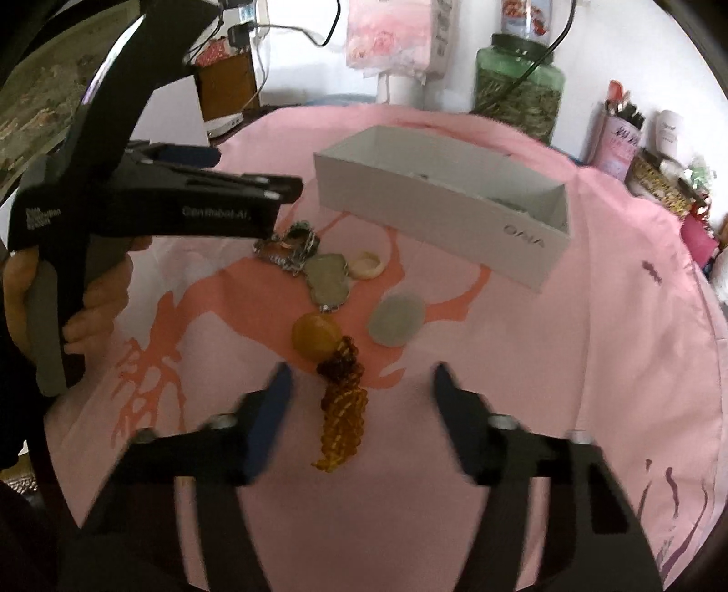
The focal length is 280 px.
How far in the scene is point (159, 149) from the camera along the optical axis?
132mm

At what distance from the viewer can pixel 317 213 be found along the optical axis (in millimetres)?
214

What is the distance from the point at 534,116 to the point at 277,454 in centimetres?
40.1

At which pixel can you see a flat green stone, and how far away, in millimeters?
(396, 319), 145 millimeters

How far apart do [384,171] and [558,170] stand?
263 mm

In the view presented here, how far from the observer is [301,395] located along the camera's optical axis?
0.404ft

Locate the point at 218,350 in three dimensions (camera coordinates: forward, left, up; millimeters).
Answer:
(136, 78, -28)

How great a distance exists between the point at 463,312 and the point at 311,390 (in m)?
0.092

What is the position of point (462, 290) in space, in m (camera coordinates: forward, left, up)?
(0.160, -0.060, 0.005)

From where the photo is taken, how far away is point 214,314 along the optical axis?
0.492ft

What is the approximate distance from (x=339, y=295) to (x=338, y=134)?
0.901ft

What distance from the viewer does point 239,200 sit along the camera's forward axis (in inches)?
3.86

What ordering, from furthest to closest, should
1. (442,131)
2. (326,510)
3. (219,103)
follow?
(219,103)
(442,131)
(326,510)

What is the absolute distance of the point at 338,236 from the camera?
19.5 centimetres

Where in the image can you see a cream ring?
[368,265]

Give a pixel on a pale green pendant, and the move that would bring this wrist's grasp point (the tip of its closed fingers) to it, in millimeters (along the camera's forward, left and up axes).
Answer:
(327, 280), offset (37, 21, 47)

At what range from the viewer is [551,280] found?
0.533ft

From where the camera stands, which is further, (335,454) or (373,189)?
(373,189)

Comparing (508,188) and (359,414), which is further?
(508,188)

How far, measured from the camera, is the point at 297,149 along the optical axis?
302 mm
